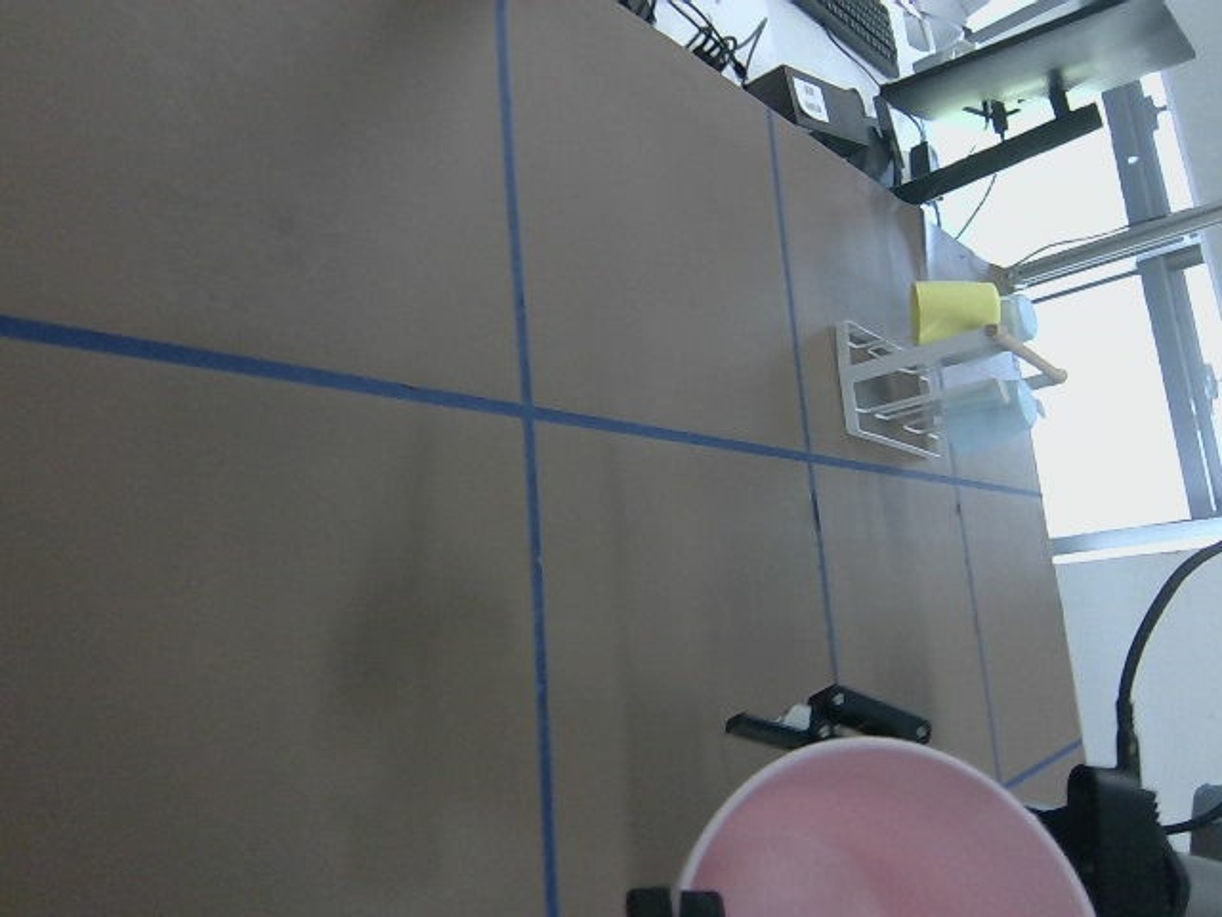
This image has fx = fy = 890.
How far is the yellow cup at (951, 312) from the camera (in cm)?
89.0
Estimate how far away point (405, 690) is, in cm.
49.8
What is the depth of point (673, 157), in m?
0.82
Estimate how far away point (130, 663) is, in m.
0.40
